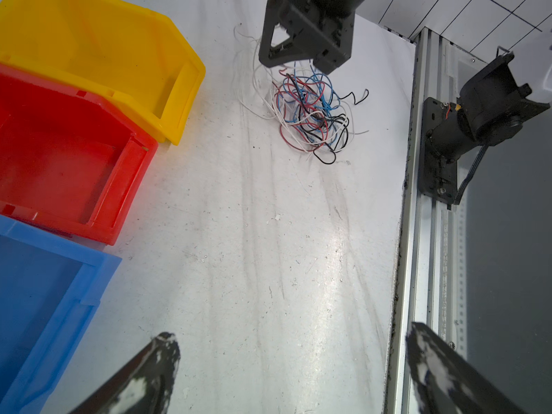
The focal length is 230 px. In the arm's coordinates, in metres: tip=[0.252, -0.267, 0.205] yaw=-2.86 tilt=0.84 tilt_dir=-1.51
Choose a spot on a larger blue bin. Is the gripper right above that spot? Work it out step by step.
Larger blue bin: pixel (21, 283)
Where the gripper would land: (240, 311)
Error right in the image ~ -0.211 m
Error up in the image ~ 0.027 m
Image right, in the arm's axes = (cos(yaw), sin(yaw)) = (cos(-2.86), sin(-2.86)) = (-0.961, -0.278)
Image up, in the arm's axes = (-sin(yaw), cos(yaw)) = (0.278, -0.961)
Move = error right * image right + error up * image up = -0.211 * (-0.961, -0.278) + 0.027 * (0.278, -0.961) = (0.210, 0.033) m
New position = tip + move = (0.252, -0.267) + (0.210, 0.033) = (0.462, -0.234) m
Length of the move = sqrt(0.210**2 + 0.033**2) = 0.213 m
Lined up (within 0.02 m)? 0.213 >= 0.02, so no
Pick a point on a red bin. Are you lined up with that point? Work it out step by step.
Red bin: pixel (42, 154)
Where the gripper would land: (240, 311)
Error right in the image ~ -0.228 m
Error up in the image ~ 0.155 m
Image right, in the arm's axes = (cos(yaw), sin(yaw)) = (cos(-2.86), sin(-2.86)) = (-0.961, -0.278)
Image up, in the arm's axes = (-sin(yaw), cos(yaw)) = (0.278, -0.961)
Move = error right * image right + error up * image up = -0.228 * (-0.961, -0.278) + 0.155 * (0.278, -0.961) = (0.262, -0.086) m
New position = tip + move = (0.252, -0.267) + (0.262, -0.086) = (0.514, -0.353) m
Length of the move = sqrt(0.262**2 + (-0.086)**2) = 0.276 m
Lined up (within 0.02 m)? 0.276 >= 0.02, so no
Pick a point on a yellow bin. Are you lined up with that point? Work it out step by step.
Yellow bin: pixel (104, 46)
Where the gripper would land: (240, 311)
Error right in the image ~ -0.193 m
Error up in the image ~ 0.300 m
Image right, in the arm's axes = (cos(yaw), sin(yaw)) = (cos(-2.86), sin(-2.86)) = (-0.961, -0.278)
Image up, in the arm's axes = (-sin(yaw), cos(yaw)) = (0.278, -0.961)
Move = error right * image right + error up * image up = -0.193 * (-0.961, -0.278) + 0.300 * (0.278, -0.961) = (0.269, -0.235) m
New position = tip + move = (0.252, -0.267) + (0.269, -0.235) = (0.521, -0.502) m
Length of the move = sqrt(0.269**2 + (-0.235)**2) = 0.357 m
Lined up (within 0.02 m)? 0.357 >= 0.02, so no
